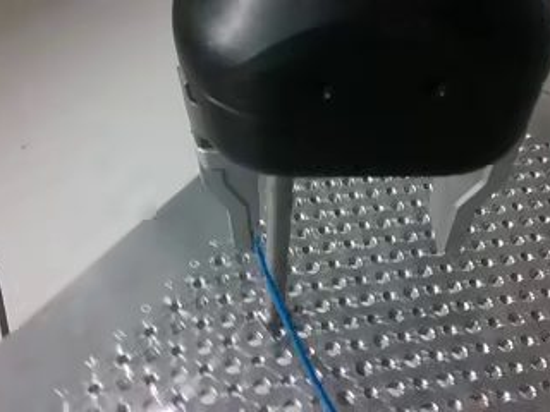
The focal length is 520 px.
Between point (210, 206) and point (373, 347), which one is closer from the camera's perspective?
point (373, 347)

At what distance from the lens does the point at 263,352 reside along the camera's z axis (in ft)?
0.951

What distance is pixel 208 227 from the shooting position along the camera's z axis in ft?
1.145

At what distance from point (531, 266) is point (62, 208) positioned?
1.028ft

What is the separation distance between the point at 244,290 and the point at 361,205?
10.6 centimetres

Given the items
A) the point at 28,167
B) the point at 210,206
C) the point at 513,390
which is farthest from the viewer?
the point at 28,167

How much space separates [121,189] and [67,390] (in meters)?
0.146

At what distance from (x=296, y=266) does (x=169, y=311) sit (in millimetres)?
81

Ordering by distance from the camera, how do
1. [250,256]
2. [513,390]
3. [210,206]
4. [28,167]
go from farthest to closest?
[28,167] → [210,206] → [250,256] → [513,390]

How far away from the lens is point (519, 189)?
375 mm

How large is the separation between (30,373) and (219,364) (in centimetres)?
9.9

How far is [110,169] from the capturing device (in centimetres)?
38.9

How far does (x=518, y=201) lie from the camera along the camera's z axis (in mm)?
367

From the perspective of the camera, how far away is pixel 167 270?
32.6cm

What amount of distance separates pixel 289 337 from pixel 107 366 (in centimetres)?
9.9

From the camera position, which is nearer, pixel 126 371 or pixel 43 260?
pixel 126 371

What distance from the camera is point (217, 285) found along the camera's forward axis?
0.319m

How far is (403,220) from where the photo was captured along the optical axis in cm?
35.6

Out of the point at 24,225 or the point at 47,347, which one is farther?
the point at 24,225

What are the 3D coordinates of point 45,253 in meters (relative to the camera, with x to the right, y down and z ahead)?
(-0.143, 0.030, 0.337)

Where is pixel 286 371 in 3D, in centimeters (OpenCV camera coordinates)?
(0.6, 9.1, 28.3)

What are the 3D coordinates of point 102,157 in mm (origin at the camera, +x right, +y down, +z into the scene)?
(-128, -36, 398)

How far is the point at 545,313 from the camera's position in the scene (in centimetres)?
30.7
